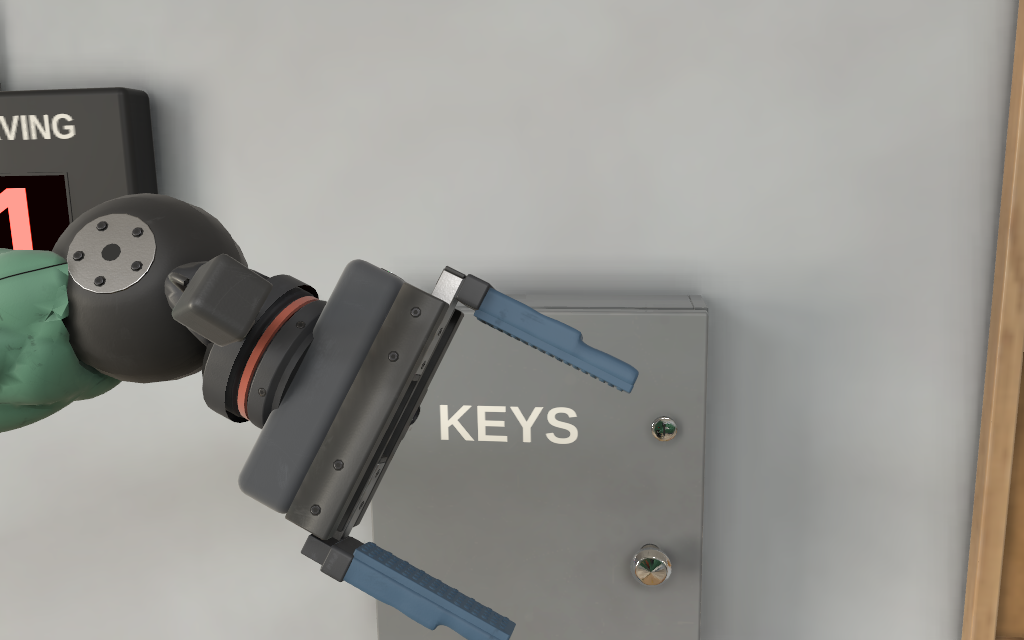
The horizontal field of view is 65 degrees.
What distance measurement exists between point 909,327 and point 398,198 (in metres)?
0.485

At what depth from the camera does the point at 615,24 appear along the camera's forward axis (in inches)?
28.32

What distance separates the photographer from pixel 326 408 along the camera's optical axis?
0.339 meters

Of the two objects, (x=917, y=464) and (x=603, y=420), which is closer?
(x=603, y=420)

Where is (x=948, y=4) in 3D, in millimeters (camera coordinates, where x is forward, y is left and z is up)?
(679, -366, 264)

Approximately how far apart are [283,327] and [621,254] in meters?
0.464

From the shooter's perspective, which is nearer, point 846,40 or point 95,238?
point 95,238

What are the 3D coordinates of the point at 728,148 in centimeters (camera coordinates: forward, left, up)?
(72.5, -19.4, 15.3)

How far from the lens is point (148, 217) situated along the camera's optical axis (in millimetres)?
350

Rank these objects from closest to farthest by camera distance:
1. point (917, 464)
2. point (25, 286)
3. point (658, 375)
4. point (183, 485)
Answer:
point (25, 286), point (658, 375), point (917, 464), point (183, 485)

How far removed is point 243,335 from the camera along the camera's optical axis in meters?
0.281

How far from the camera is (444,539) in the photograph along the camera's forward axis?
2.412ft

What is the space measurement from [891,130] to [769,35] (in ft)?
0.440

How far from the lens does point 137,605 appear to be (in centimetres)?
90.2

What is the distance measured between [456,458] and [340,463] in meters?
0.389

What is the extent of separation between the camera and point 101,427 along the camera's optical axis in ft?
2.848

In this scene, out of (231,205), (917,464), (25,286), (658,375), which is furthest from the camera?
(231,205)

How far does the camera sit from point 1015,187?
677mm

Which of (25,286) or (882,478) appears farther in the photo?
(882,478)

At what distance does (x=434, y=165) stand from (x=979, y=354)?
20.65 inches

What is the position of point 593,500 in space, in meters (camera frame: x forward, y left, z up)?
(0.708, -0.071, -0.158)

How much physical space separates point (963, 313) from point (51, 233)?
0.854 meters

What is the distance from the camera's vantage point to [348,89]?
2.507 ft
